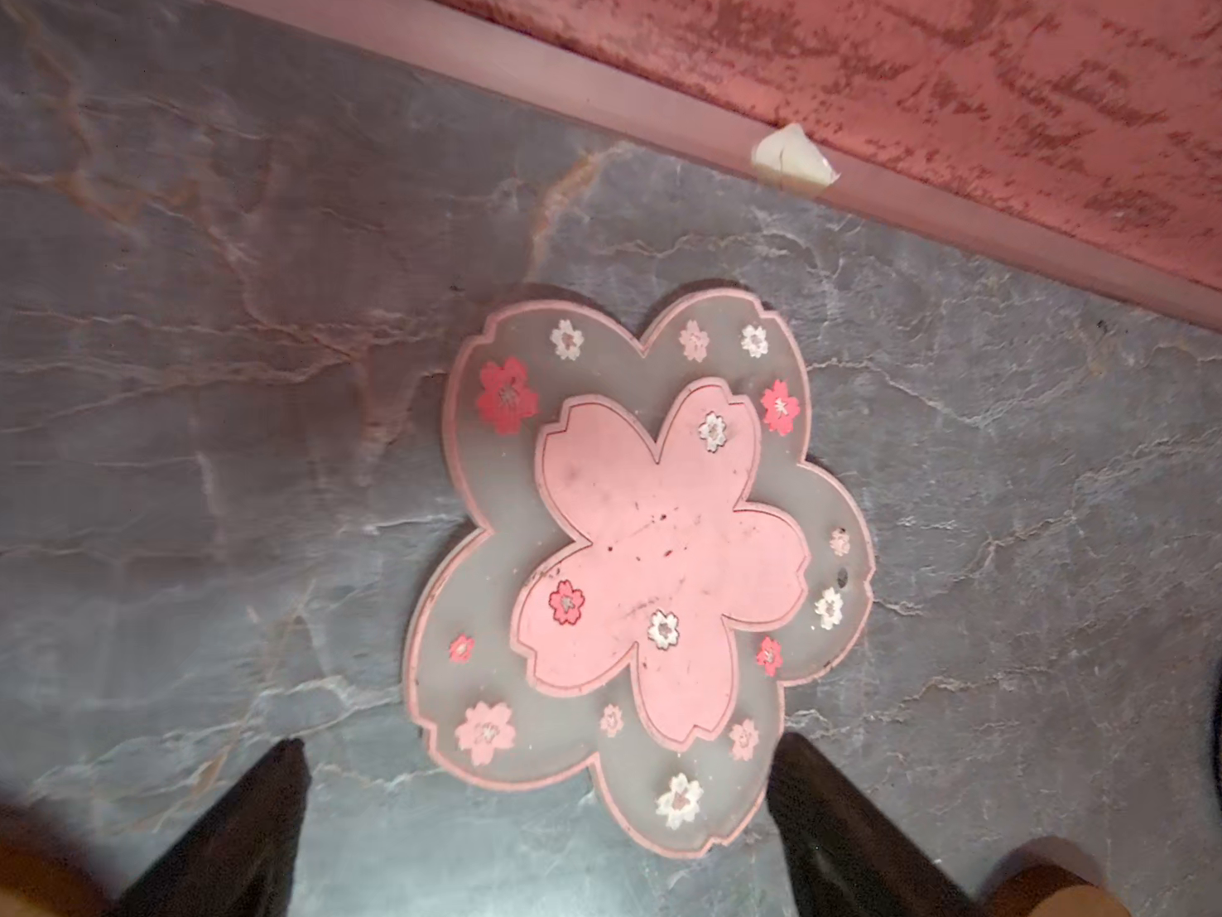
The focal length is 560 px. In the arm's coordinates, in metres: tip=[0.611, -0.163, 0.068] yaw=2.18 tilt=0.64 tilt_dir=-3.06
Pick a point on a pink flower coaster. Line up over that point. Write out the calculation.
Pink flower coaster: pixel (637, 559)
Spot straight below the gripper: (469, 675)
Error right in the picture: about 0.049 m
Error up in the picture: about 0.025 m
Picture right, in the arm's axes = (cos(yaw), sin(yaw)) = (cos(2.18), sin(2.18)) = (-0.572, 0.820)
Picture up, in the arm's axes = (-sin(yaw), cos(yaw)) = (-0.820, -0.572)
Move = error right * picture right + error up * picture up = 0.049 * (-0.572, 0.820) + 0.025 * (-0.820, -0.572) = (-0.049, 0.026) m
Goal = tip + move = (0.611, -0.163) + (-0.049, 0.026) = (0.562, -0.137) m
Length of the move = sqrt((-0.049)^2 + 0.026^2) = 0.055 m
Lined up before the move (within 0.02 m)? 0.055 >= 0.02, so no
